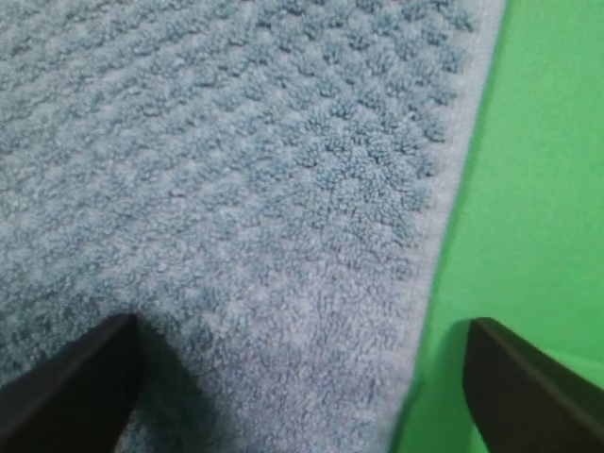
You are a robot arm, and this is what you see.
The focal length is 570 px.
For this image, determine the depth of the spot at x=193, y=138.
0.12 m, roughly.
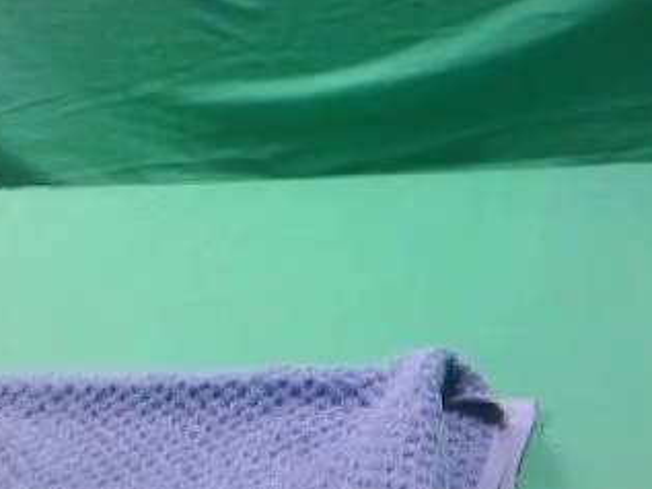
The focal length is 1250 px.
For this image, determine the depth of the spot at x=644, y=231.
0.66 m, roughly.
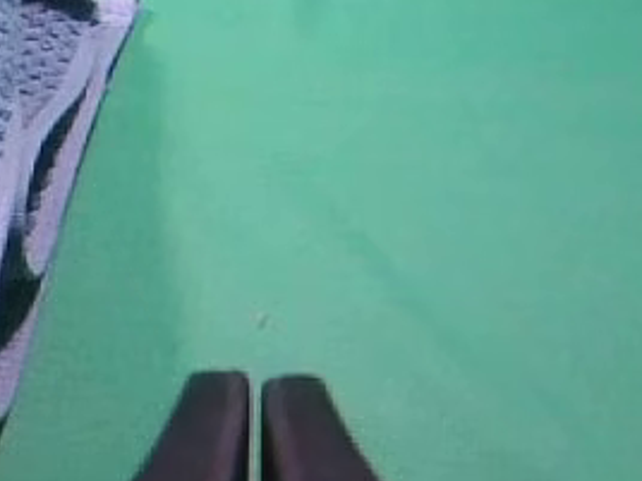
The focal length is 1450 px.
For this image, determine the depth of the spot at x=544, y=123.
0.43 m, roughly.
